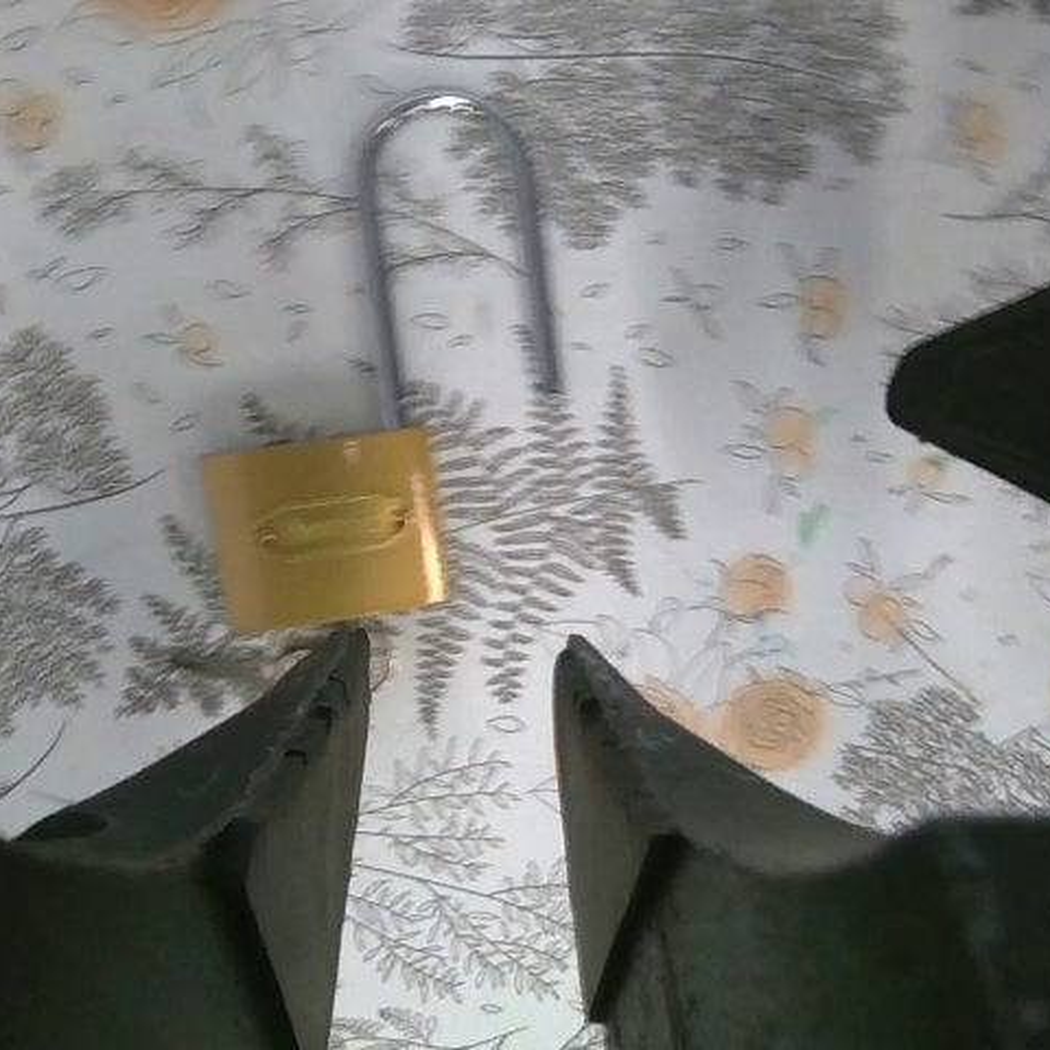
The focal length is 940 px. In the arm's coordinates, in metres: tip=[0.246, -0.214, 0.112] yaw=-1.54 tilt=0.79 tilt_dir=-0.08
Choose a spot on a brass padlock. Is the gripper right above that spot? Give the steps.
Brass padlock: at (320, 504)
Going straight down, the gripper lands at: (422, 576)
Gap right in the image ≈ -0.025 m
Gap up in the image ≈ 0.019 m
Image right, in the arm's axes = (cos(yaw), sin(yaw)) = (cos(-1.54), sin(-1.54)) = (0.031, -1.000)
Image up, in the arm's axes = (-sin(yaw), cos(yaw)) = (1.000, 0.031)
Move = gap right × image right + gap up × image up = -0.025 × (0.031, -1.000) + 0.019 × (1.000, 0.031) = (0.018, 0.026) m
Goal = tip + move = (0.246, -0.214) + (0.018, 0.026) = (0.264, -0.188) m
Distance to move = √(0.018² + 0.026²) = 0.032 m
Lined up (within 0.02 m)? 0.032 ≥ 0.02, so no
